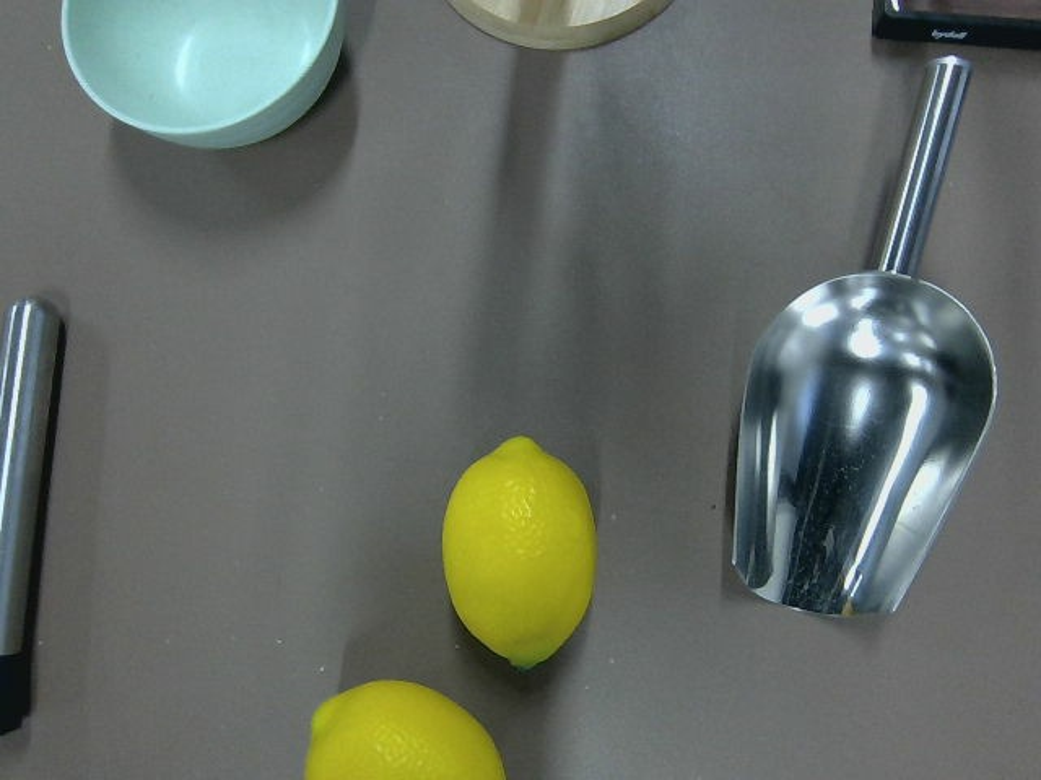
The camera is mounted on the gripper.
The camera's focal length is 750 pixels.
1. What's the overall length of the smooth yellow lemon at (518,537)?
Around 9.3 cm long.
